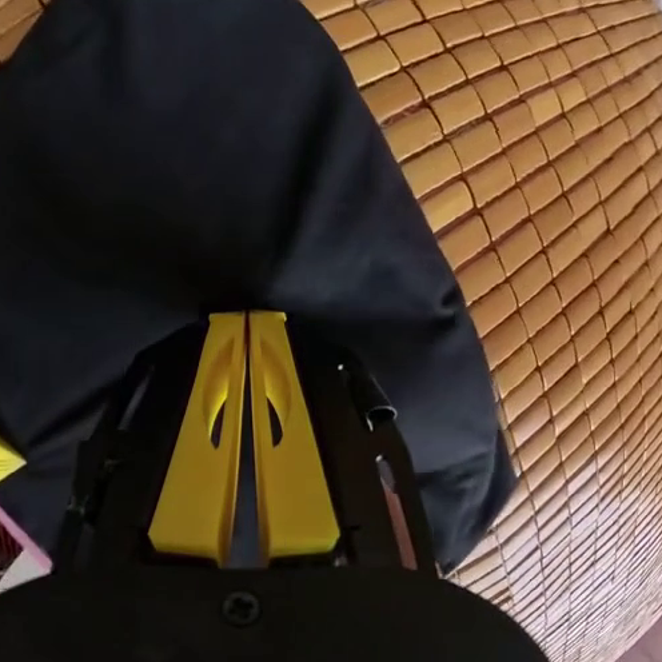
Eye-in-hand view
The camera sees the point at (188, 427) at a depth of 3.0 inches.
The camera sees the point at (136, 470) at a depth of 2.5 inches.
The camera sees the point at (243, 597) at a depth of 1.8 inches.
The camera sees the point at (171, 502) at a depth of 2.4 inches.
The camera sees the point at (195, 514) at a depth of 2.4 inches.
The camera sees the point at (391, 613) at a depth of 1.8 inches.
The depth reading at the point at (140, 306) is 5.0 inches.
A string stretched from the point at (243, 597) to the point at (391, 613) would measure 0.9 inches.
